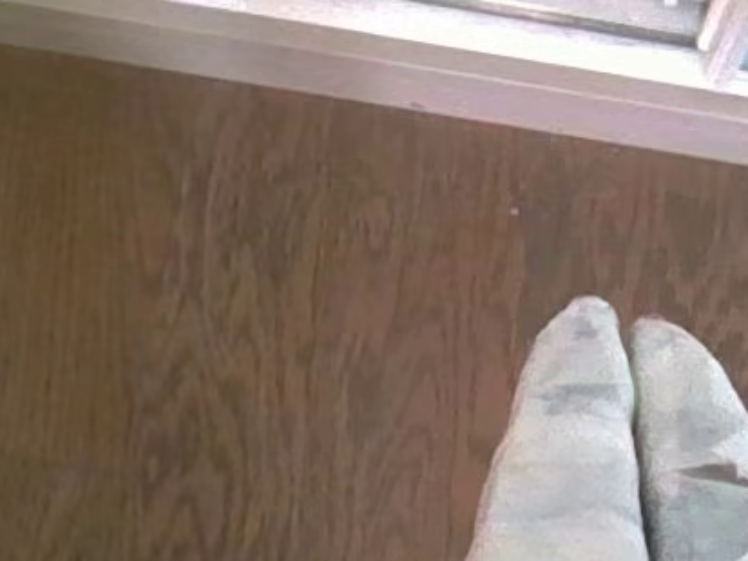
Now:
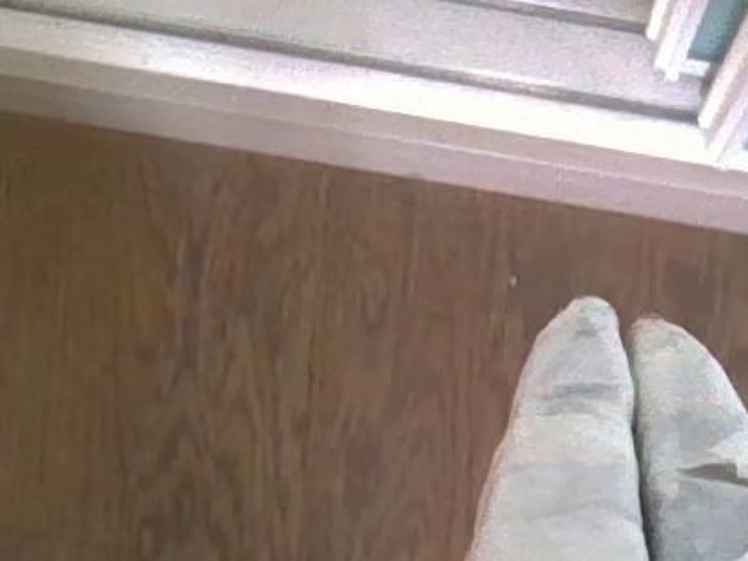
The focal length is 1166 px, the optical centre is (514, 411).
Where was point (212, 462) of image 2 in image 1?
[217, 389]
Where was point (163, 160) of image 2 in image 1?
[168, 92]
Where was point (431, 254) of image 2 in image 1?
[433, 184]
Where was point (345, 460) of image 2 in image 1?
[348, 387]
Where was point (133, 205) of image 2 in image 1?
[137, 137]
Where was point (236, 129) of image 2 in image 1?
[239, 60]
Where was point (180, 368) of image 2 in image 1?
[184, 297]
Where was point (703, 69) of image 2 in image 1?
out of view
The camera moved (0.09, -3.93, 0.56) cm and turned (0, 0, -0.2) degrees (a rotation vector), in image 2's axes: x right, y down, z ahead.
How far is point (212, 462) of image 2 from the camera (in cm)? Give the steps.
Same point in image 1: (217, 389)
Lens distortion: small
Without the rotation = (217, 389) rotated by (0, 0, 0.2) degrees = (217, 388)
Disparity in y = 388 − 462 = -74 px
Pixels from centre = 388 − 411 = -23 px
Depth = (focal length × move down − pixels from centre × move ahead) ÷ disparity = (1166 × (-3.93) − (-23) × 0.56) ÷ (-74) = (-4582.38 − (-12.88)) ÷ (-74) = -4569.5 ÷ (-74) = 61.8 cm
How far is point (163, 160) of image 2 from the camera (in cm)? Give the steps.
Same point in image 1: (168, 92)
Lens distortion: small
Without the rotation = (168, 92) rotated by (0, 0, 0.2) degrees = (169, 91)
Disparity in y = 91 − 160 = -69 px
Pixels from centre = 91 − 411 = -320 px
Depth = (focal length × move down − pixels from centre × move ahead) ÷ disparity = (1166 × (-3.93) − (-320) × 0.56) ÷ (-69) = (-4582.38 − (-179.2)) ÷ (-69) = -4403.18 ÷ (-69) = 63.8 cm
